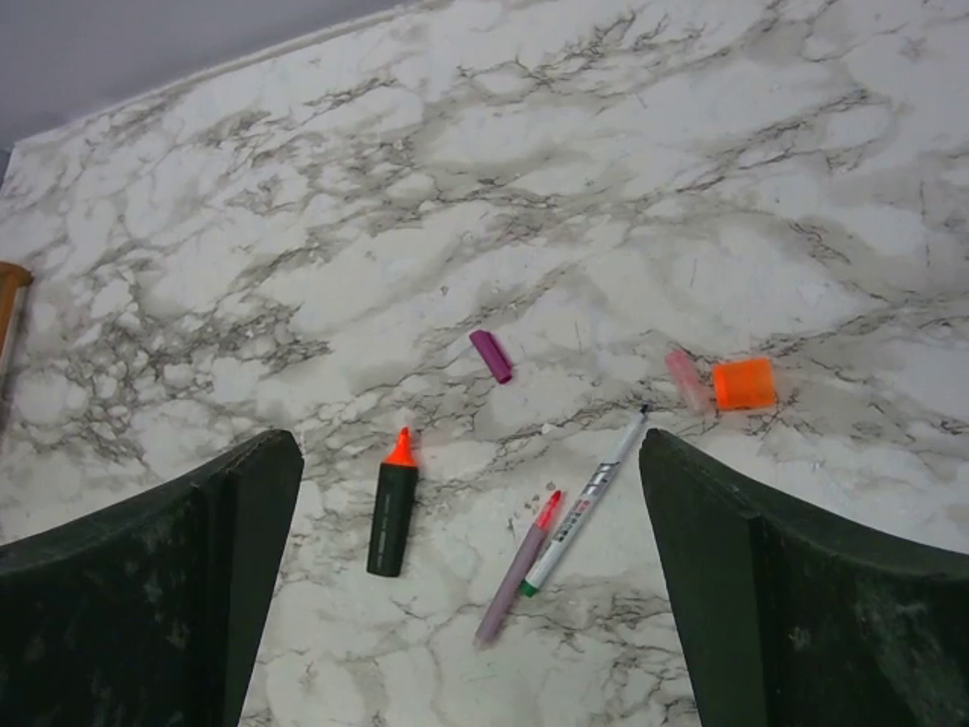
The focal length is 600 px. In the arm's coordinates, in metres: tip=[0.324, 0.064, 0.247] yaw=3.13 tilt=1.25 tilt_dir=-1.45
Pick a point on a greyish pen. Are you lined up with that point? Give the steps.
Greyish pen: at (589, 497)
Going straight down, the gripper lands at: (629, 524)
Gap right in the image ≈ -0.020 m
Gap up in the image ≈ 0.016 m
Image right, in the arm's axes = (cos(yaw), sin(yaw)) = (cos(3.13), sin(3.13)) = (-1.000, 0.012)
Image up, in the arm's axes = (-sin(yaw), cos(yaw)) = (-0.012, -1.000)
Move = gap right × image right + gap up × image up = -0.020 × (-1.000, 0.012) + 0.016 × (-0.012, -1.000) = (0.020, -0.016) m
Target = tip + move = (0.324, 0.064) + (0.020, -0.016) = (0.344, 0.048) m
Distance to move = √(0.020² + (-0.016)²) = 0.026 m
Lined up (within 0.02 m)? 0.026 ≥ 0.02, so no
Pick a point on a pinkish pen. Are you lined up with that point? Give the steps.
Pinkish pen: at (518, 565)
Going straight down, the gripper lands at: (629, 524)
Gap right in the image ≈ -0.068 m
Gap up in the image ≈ -0.022 m
Image right, in the arm's axes = (cos(yaw), sin(yaw)) = (cos(3.13), sin(3.13)) = (-1.000, 0.012)
Image up, in the arm's axes = (-sin(yaw), cos(yaw)) = (-0.012, -1.000)
Move = gap right × image right + gap up × image up = -0.068 × (-1.000, 0.012) + (-0.022) × (-0.012, -1.000) = (0.068, 0.021) m
Target = tip + move = (0.324, 0.064) + (0.068, 0.021) = (0.392, 0.085) m
Distance to move = √(0.068² + 0.021²) = 0.071 m
Lined up (within 0.02 m)? 0.071 ≥ 0.02, so no
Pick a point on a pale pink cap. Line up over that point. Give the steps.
Pale pink cap: at (685, 377)
Going straight down, the gripper lands at: (629, 524)
Gap right in the image ≈ 0.043 m
Gap up in the image ≈ 0.082 m
Image right, in the arm's axes = (cos(yaw), sin(yaw)) = (cos(3.13), sin(3.13)) = (-1.000, 0.012)
Image up, in the arm's axes = (-sin(yaw), cos(yaw)) = (-0.012, -1.000)
Move = gap right × image right + gap up × image up = 0.043 × (-1.000, 0.012) + 0.082 × (-0.012, -1.000) = (-0.044, -0.081) m
Target = tip + move = (0.324, 0.064) + (-0.044, -0.081) = (0.280, -0.017) m
Distance to move = √((-0.044)² + (-0.081)²) = 0.092 m
Lined up to begin with (within 0.02 m)? 0.092 ≥ 0.02, so no
